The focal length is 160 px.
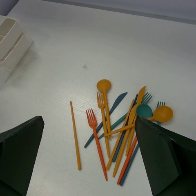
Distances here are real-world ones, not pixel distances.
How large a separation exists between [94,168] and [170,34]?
45.2cm

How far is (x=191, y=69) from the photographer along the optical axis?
45.1 centimetres

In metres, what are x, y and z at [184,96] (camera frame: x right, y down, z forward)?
(0.220, -0.004, 0.424)

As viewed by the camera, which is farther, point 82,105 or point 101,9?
point 101,9

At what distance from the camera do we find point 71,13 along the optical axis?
631mm

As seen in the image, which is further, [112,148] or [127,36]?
[127,36]

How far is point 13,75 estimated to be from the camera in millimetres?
543

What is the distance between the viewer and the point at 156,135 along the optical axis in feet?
0.336

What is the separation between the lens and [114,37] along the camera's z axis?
21.30 inches

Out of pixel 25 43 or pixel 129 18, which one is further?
pixel 129 18

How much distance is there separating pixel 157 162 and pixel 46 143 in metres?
0.377

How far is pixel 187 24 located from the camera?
516 millimetres

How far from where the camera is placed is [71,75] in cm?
50.5

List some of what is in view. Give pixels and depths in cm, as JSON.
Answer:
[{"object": "red fork", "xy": [97, 147], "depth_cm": 39.5}, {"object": "yellow fork", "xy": [102, 119], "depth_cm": 42.2}, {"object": "blue knife", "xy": [113, 107], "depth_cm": 43.7}, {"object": "orange stick", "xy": [75, 135], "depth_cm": 42.1}, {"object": "teal spoon", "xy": [144, 110], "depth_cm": 41.2}]

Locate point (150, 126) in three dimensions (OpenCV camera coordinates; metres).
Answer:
(0.036, 0.020, 0.115)

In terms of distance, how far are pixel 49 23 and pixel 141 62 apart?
1.307 ft

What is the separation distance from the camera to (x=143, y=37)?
0.522 m
